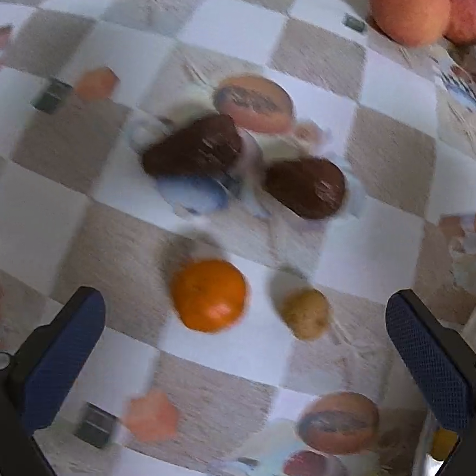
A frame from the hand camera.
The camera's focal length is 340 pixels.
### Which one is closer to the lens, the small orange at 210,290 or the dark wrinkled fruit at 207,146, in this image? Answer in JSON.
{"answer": "small orange"}

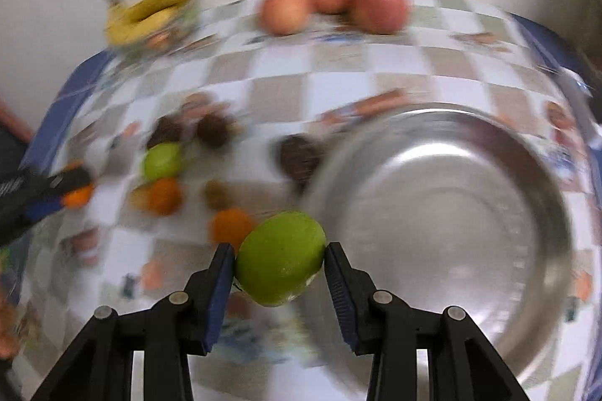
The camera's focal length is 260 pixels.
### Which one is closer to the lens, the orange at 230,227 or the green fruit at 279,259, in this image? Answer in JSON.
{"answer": "green fruit"}

